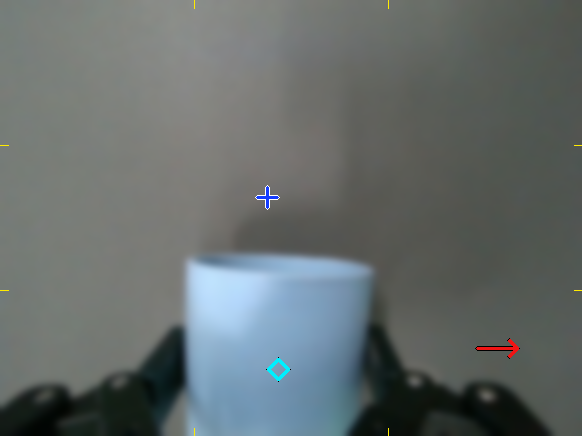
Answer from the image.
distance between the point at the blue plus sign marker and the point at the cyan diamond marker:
0.09 m
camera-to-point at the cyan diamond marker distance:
0.12 m
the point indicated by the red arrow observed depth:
0.19 m
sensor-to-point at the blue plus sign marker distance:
0.19 m
